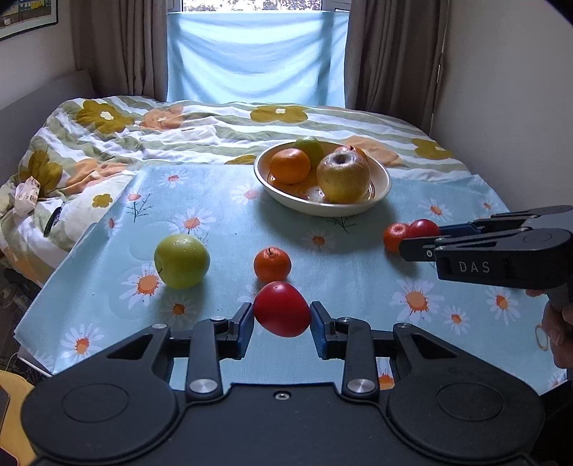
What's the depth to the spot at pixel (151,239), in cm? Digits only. 31.1
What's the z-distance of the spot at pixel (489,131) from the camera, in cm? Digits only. 83.2
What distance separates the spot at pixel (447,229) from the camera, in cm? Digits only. 19.7
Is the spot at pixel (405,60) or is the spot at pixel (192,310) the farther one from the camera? spot at pixel (405,60)
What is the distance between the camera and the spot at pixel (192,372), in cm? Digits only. 6.8
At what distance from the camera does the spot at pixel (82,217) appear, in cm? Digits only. 60.6
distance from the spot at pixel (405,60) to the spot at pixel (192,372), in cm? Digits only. 170.5
